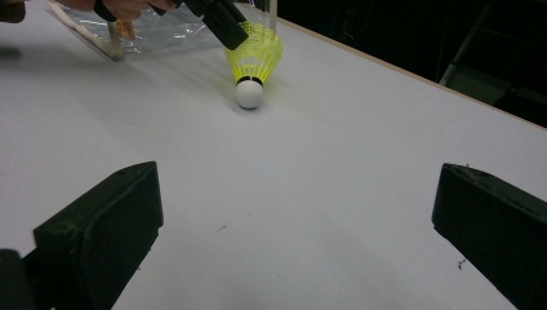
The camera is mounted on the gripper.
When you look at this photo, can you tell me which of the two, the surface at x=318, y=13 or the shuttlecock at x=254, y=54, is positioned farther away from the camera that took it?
Looks like the surface at x=318, y=13.
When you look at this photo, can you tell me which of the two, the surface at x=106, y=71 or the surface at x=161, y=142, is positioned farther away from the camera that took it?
Looks like the surface at x=106, y=71.
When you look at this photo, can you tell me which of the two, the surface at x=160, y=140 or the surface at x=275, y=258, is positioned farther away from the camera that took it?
Looks like the surface at x=160, y=140.
